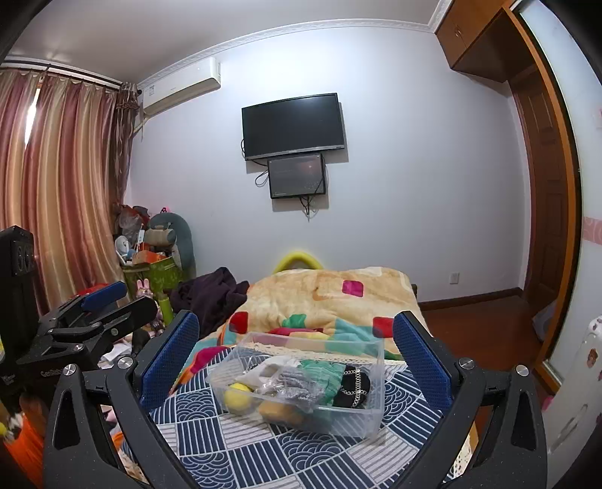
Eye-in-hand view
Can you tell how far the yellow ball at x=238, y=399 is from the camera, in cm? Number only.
27.5
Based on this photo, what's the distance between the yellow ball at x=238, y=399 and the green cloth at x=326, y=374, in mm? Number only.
132
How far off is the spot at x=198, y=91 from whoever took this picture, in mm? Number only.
1553
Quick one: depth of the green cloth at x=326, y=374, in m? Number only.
0.300
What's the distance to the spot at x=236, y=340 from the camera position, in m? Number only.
0.757
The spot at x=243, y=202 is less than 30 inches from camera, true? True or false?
False.
